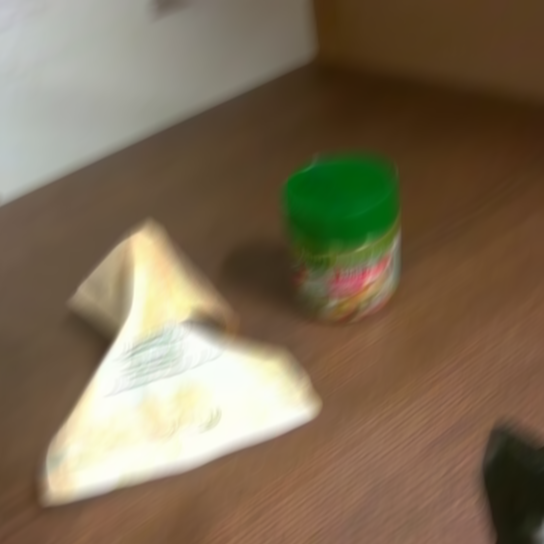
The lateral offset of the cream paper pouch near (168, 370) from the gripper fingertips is 3.2 cm left.
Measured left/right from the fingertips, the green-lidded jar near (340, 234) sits 6.0 cm right.
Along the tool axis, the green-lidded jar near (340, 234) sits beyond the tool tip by 18.9 cm.
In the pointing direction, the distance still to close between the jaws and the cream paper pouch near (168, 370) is 13.2 cm.
